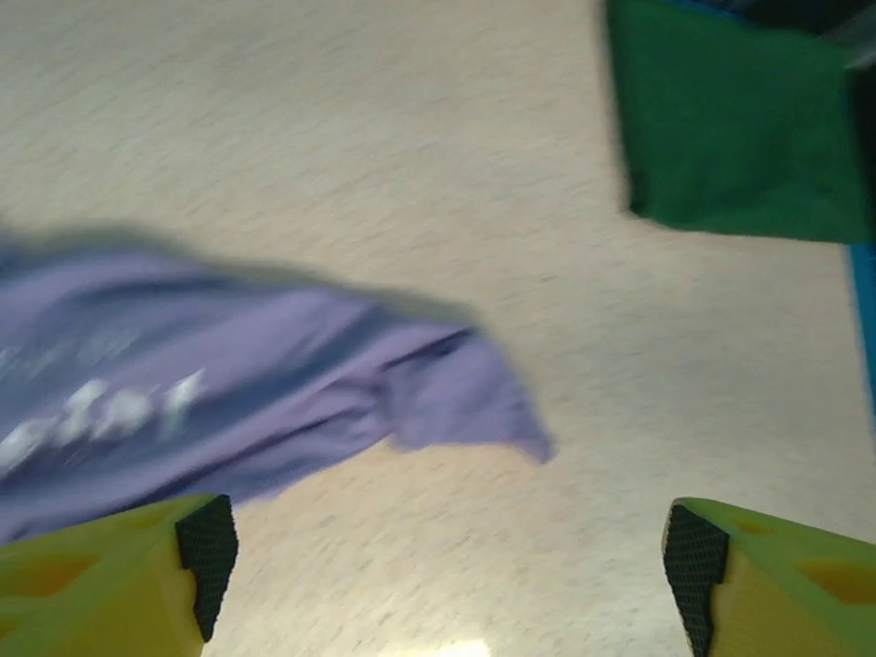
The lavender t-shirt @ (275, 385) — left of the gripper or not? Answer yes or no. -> Yes.
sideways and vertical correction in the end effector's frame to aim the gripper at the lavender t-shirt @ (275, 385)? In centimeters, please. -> left by 10.0, down by 10.0
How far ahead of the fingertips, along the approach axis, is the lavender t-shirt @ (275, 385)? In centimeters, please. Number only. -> 19.5
